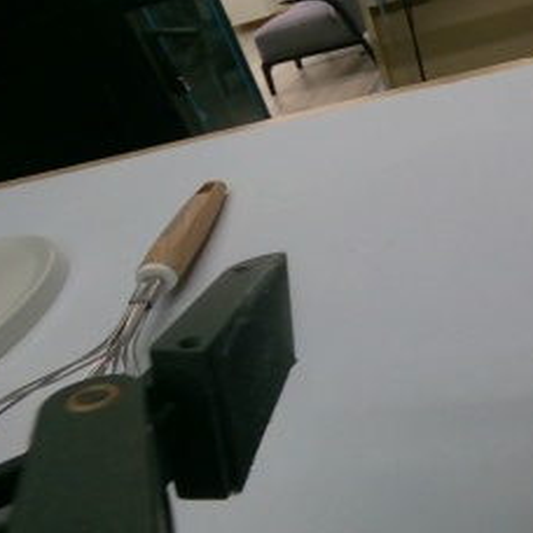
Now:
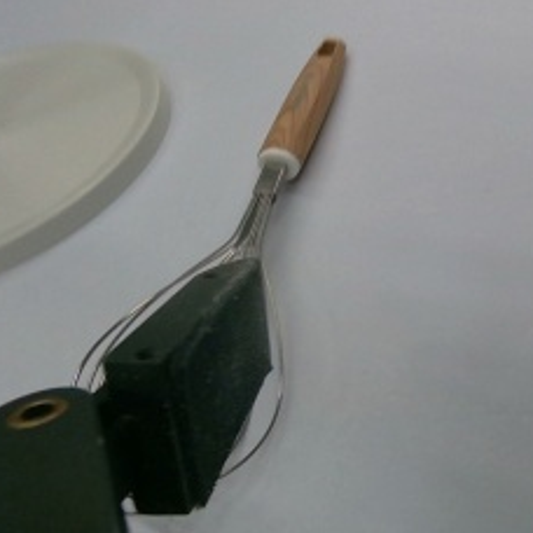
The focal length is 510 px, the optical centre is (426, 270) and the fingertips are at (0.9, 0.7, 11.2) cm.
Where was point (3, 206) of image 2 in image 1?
out of view
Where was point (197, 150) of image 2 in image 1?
[88, 295]
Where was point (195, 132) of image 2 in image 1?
[88, 283]
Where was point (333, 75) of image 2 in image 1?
[210, 206]
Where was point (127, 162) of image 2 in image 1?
[16, 318]
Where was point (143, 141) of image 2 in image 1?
[36, 295]
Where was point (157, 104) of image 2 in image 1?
[51, 266]
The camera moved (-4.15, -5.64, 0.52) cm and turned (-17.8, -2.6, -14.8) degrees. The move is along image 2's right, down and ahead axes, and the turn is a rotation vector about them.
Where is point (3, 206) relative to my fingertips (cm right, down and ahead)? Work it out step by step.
Match in image 1: out of view, so can't triangulate
Depth by eye ≈ 24.7 cm
Right of the camera ≈ -20.7 cm
Down from the camera ≈ -3.1 cm
Offset = (right, down, depth) − fingertips = (-20.7, -3.1, 24.7) − (0.9, 0.7, 11.2) = (-21.6, -3.8, 13.5) cm
Between the fingers? no
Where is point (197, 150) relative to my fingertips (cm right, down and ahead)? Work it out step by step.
Match in image 1: (88, 295)
Lens distortion: small
Corrected for the turn = (88, 295) rotated by (17.8, 2.6, 14.8) degrees = (127, 48)
Shift in y = 48 − 150 = -102 px
Pixels from centre = 48 − 270 = -222 px
Depth = (focal length × move down − pixels from centre × move ahead) / shift = (510 × (-5.64) − (-222) × 0.52) / (-102) = (-2876.4 − (-115.44)) / (-102) = -2760.96 / (-102) = 27.1 cm
Right of the camera = (x − centre x) × depth / focal length = (197 − 426) × 27.1 / 510 = -12.2 cm
Down from the camera = (y − centre y) × depth / focal length = (150 − 270) × 27.1 / 510 = -6.4 cm
Offset = (right, down, depth) − fingertips = (-12.2, -6.4, 27.1) − (0.9, 0.7, 11.2) = (-13.1, -7.1, 15.9) cm
Between the fingers? no
